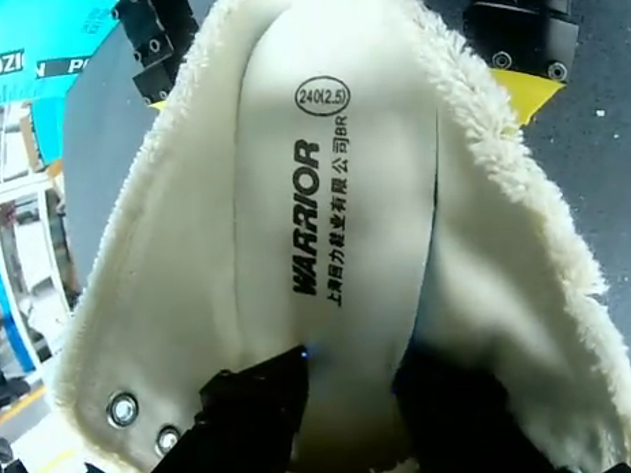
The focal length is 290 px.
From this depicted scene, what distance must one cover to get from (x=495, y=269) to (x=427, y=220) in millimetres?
23

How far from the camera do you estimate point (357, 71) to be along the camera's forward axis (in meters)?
0.070

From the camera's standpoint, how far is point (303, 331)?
0.321 feet

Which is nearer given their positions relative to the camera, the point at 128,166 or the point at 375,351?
the point at 375,351

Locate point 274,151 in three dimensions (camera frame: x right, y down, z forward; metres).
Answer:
(-0.013, -0.026, 0.085)

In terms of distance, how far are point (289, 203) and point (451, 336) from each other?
0.204ft

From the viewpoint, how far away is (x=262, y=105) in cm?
8.1

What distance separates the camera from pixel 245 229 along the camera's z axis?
95mm

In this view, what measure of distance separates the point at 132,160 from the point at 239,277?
0.486 ft

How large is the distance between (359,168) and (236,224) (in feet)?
0.147

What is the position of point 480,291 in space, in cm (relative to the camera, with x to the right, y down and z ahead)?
(4.1, 1.4, 6.3)

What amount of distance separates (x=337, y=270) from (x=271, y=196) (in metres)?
0.031

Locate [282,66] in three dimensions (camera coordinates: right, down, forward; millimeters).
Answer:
(-11, -51, 76)

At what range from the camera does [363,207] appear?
0.080m

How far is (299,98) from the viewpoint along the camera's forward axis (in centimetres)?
7.8

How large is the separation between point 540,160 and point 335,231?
0.072 m

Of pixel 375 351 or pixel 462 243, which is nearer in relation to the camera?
pixel 462 243

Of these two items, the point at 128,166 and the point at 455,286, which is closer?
the point at 455,286

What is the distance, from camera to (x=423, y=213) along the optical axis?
0.075 meters

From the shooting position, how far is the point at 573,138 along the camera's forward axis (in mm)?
62

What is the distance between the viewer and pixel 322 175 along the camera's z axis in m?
0.082
